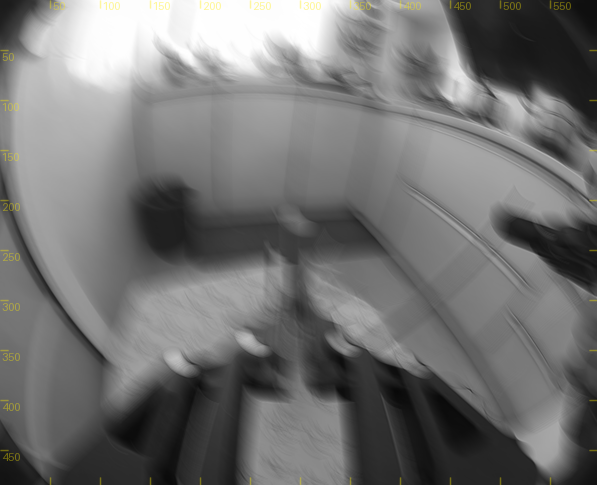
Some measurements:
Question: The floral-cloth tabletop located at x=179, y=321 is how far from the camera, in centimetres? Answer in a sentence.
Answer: The camera is 43.8 centimetres from the floral-cloth tabletop located at x=179, y=321.

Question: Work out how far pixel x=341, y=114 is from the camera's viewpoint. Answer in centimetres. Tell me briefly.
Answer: About 107.6 centimetres from the camera.

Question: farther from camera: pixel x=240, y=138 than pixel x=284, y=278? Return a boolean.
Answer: true

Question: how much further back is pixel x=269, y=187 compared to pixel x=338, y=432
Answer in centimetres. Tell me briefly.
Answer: Roughly 93.2 centimetres.

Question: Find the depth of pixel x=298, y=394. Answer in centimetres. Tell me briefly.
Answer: Somewhere near 35.2 centimetres.

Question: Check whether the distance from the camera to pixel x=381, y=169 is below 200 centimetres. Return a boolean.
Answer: true

